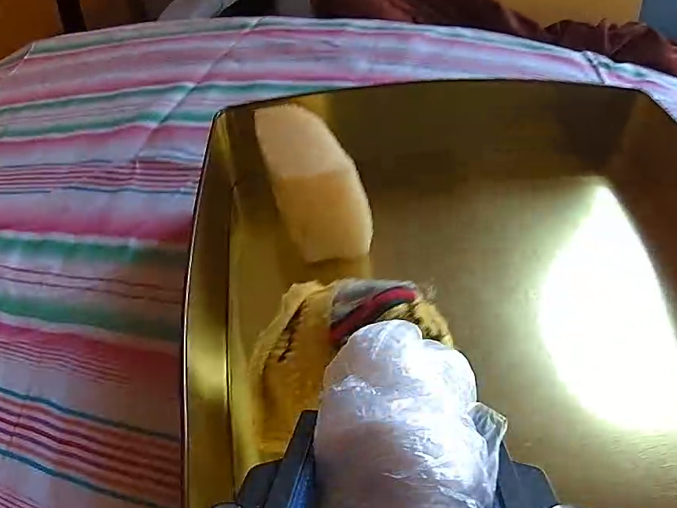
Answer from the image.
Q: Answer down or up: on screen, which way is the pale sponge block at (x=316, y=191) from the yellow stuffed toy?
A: up
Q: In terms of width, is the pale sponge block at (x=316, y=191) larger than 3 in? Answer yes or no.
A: No
